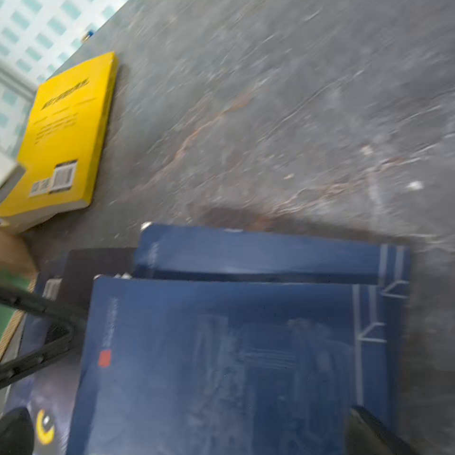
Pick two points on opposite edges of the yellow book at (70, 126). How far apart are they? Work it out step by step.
True span: about 21.7 cm
Endpoints: (38, 223), (93, 59)
Span in pixels = sqrt((93 - 38)^2 + (223 - 59)^2) = 173 px
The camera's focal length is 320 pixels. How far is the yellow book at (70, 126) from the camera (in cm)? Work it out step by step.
Distance from the camera = focal length * true span / span in pixels = 320 * 21.7 / 173 = 40.1 cm
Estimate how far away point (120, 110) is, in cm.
38.2
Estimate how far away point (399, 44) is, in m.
0.167
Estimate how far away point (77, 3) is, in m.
0.568
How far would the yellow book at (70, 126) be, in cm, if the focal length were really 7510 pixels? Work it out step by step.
Distance from the camera = focal length * true span / span in pixels = 7510 * 21.7 / 173 = 942.0 cm
